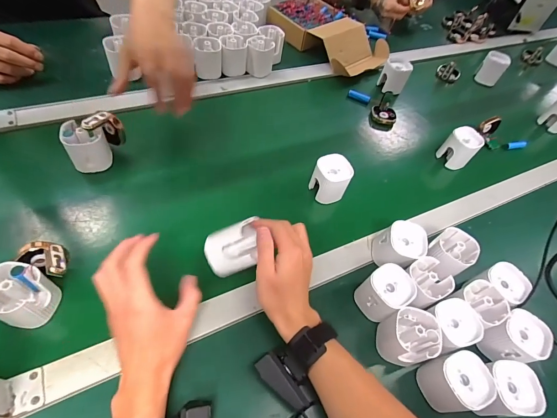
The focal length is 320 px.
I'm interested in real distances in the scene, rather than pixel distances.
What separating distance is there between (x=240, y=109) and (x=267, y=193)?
19.7 cm

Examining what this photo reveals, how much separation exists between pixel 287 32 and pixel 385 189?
49.2cm

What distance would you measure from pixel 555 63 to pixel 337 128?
0.892m

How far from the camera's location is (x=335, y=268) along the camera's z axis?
1.585 ft

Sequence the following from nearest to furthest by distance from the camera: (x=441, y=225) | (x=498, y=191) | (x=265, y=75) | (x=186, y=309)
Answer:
1. (x=186, y=309)
2. (x=441, y=225)
3. (x=498, y=191)
4. (x=265, y=75)

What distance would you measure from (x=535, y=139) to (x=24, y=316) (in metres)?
1.099

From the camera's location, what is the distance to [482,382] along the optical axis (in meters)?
0.359

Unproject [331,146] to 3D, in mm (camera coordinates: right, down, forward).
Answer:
(110, -129, 663)

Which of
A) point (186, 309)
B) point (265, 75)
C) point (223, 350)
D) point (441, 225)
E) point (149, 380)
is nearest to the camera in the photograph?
point (149, 380)

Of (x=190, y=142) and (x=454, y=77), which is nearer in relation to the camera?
(x=190, y=142)

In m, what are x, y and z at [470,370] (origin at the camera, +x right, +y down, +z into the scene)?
(0.219, 0.184, 0.367)

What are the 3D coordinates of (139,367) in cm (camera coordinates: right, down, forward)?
(-13.3, 15.2, 30.7)

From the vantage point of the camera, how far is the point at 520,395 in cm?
36.6

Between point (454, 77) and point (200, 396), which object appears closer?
point (200, 396)

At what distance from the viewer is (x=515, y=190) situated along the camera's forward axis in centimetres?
62.4

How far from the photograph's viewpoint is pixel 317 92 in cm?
75.2

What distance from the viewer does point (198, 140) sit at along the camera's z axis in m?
0.687

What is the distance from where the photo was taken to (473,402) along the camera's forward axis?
350 millimetres

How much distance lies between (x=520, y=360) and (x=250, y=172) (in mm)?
537

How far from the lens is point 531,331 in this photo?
0.408 m

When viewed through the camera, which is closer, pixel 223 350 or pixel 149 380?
pixel 149 380

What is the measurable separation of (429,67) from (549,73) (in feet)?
1.600

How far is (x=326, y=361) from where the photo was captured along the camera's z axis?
369mm
